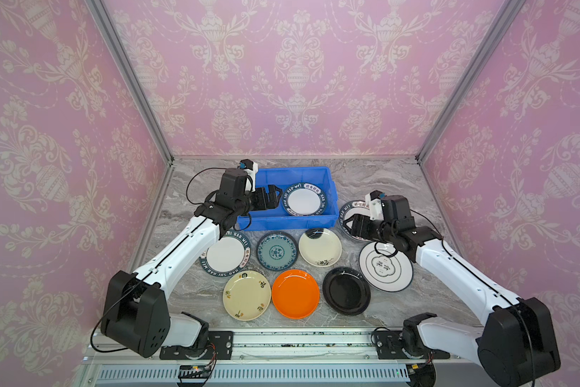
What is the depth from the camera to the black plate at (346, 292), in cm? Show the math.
True size: about 15.5 cm
Edges: (322, 292), (371, 292)
Size in pixels = 371 - 322 = 49 px
Focal length: about 260 px
Distance = focal length * true size / size in pixels = 260 * 15.5 / 49 = 82.2 cm
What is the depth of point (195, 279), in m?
0.884
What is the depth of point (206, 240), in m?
0.556
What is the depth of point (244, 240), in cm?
95.8
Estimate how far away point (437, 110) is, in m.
1.075
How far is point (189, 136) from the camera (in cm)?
119.6
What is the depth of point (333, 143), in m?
1.213
